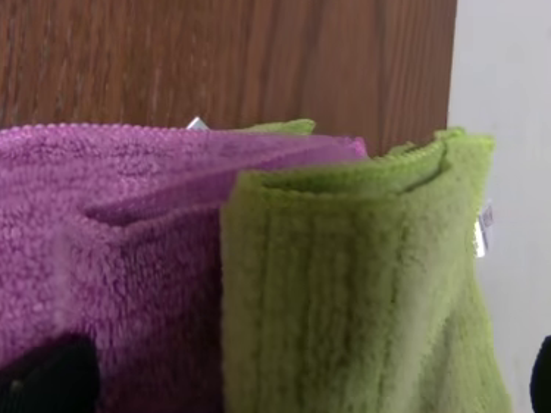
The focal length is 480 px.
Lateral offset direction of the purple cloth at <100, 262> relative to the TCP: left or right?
left
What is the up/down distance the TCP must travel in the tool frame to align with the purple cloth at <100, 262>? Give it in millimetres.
up 16 mm
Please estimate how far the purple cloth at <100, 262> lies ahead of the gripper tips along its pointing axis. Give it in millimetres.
about 10 mm
